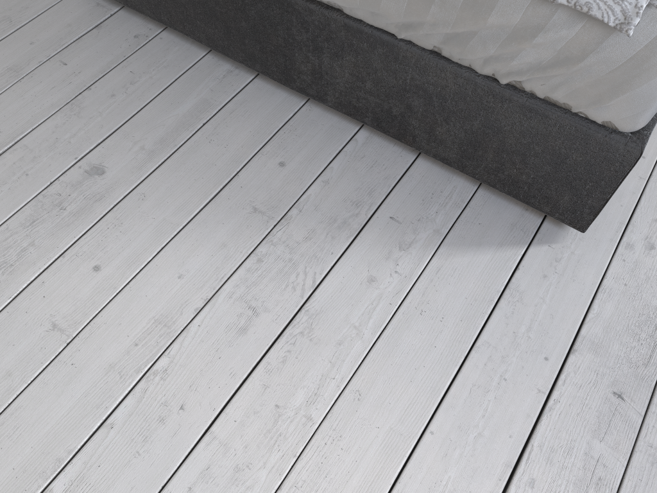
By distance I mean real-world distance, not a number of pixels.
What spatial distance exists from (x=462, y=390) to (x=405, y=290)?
0.80ft

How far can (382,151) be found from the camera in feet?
4.82

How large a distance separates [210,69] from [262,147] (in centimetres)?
33

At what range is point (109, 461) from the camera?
41.3 inches

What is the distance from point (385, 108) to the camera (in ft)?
4.53

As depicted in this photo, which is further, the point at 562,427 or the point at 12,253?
the point at 12,253

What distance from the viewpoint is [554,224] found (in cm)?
136

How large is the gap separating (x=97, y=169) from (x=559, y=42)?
1.08 metres

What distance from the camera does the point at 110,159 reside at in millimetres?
1435

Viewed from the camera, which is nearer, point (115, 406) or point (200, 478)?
point (200, 478)

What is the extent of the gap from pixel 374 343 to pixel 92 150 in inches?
34.0

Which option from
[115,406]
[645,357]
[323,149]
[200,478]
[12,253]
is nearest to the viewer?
[200,478]

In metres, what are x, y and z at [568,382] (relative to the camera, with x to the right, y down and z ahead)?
(0.49, 0.28, 1.15)

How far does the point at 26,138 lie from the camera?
147cm

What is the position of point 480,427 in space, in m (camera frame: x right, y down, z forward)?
(0.29, 0.35, 1.10)

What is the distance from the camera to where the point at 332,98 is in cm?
146

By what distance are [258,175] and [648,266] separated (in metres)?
0.94

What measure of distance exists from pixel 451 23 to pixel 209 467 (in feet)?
3.11

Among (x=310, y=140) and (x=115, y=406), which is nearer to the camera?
(x=115, y=406)

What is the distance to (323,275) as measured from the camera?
1.27 m

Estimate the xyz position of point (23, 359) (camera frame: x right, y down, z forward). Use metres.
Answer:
(-0.62, 0.23, 1.15)

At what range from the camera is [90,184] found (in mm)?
1391

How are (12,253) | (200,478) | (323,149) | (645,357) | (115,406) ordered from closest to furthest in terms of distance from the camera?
(200,478)
(115,406)
(645,357)
(12,253)
(323,149)
